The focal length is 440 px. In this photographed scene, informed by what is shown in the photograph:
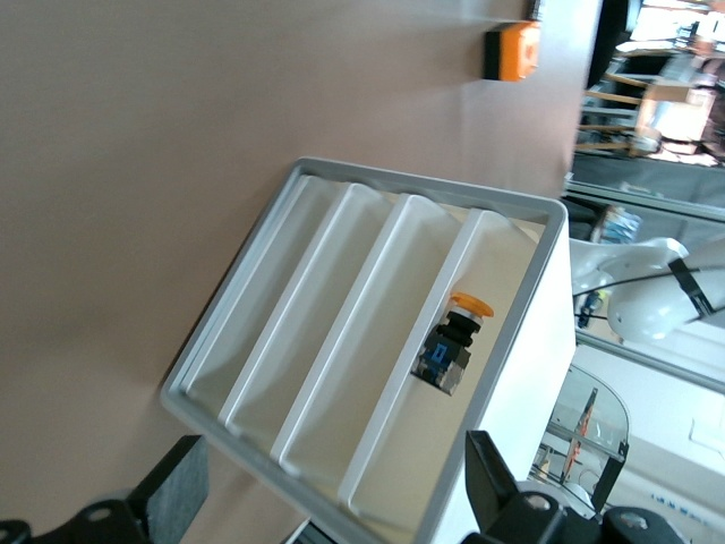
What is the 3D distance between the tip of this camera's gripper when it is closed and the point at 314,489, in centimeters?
19.6

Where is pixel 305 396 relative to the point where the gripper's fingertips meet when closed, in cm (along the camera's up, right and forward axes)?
(-3.5, -3.9, 19.3)

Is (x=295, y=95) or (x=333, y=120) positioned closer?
(x=295, y=95)

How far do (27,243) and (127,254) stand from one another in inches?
2.75

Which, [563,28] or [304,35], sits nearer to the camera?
[304,35]

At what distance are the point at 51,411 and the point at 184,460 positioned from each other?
30.3 centimetres

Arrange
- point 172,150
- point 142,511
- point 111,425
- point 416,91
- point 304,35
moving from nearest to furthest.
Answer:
point 142,511, point 172,150, point 111,425, point 304,35, point 416,91

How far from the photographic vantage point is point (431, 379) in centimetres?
34.8

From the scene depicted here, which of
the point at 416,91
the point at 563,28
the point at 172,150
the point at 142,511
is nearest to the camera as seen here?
the point at 142,511

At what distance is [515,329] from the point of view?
304mm

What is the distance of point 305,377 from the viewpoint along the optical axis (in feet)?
1.27

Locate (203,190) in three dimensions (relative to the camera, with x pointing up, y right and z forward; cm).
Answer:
(7.9, -14.9, 40.0)

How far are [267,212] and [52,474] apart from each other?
0.978 ft

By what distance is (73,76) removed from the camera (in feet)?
0.97

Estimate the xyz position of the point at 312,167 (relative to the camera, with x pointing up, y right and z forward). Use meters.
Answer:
(0.114, -0.056, 0.455)

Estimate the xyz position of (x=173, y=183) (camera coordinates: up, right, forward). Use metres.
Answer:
(0.081, -0.165, 0.376)

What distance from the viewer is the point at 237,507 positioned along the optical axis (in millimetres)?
562

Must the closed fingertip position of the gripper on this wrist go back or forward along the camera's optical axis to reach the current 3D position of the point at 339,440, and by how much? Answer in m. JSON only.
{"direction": "forward", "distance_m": 0.189}

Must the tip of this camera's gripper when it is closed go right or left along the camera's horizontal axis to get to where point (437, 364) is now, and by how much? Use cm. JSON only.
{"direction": "right", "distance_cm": 6.7}

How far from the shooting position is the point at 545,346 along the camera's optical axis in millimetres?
379

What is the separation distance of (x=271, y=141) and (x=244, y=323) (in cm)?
18.5

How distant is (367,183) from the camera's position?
16.51 inches

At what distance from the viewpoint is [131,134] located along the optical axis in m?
0.34

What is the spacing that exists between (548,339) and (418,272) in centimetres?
12.8

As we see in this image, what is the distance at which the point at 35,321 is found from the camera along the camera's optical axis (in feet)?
1.06

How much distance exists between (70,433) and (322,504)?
0.23 m

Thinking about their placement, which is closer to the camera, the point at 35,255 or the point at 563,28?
the point at 35,255
